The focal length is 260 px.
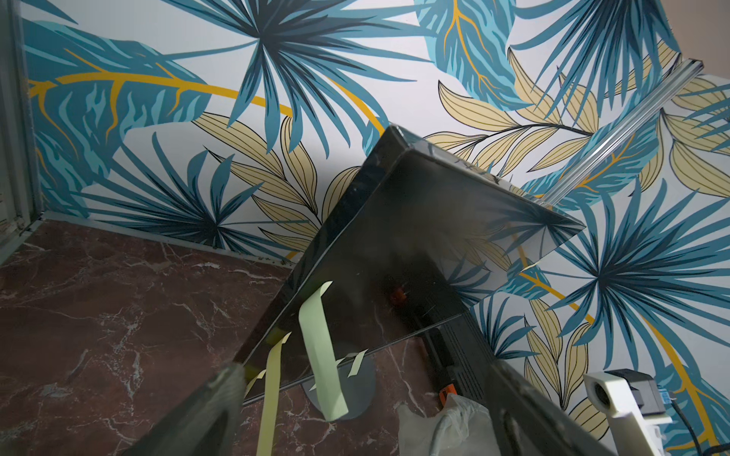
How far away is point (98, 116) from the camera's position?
0.445 metres

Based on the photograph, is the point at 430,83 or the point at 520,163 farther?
the point at 520,163

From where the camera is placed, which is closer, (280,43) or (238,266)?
(280,43)

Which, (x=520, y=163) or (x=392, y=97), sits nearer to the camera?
(x=392, y=97)

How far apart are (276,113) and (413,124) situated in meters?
0.300

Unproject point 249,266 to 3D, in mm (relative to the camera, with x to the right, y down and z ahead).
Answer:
(-299, 98, 666)

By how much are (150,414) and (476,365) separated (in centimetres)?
77.4

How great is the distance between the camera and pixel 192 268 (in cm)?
58.0

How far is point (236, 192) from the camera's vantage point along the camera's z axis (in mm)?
593

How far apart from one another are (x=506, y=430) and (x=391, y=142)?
10.4cm

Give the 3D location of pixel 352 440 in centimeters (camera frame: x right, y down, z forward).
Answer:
(-2.4, 40.5, 51.6)

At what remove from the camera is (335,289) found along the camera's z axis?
0.176 meters

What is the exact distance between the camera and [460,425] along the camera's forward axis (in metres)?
0.357

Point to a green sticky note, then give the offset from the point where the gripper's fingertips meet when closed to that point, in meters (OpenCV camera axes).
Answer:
[322,355], offset (-0.024, 0.017, 0.049)

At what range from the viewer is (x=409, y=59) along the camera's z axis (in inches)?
19.93

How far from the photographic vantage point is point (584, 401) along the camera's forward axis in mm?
660

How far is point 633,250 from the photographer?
0.653m

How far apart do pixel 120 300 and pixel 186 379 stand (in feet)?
0.610
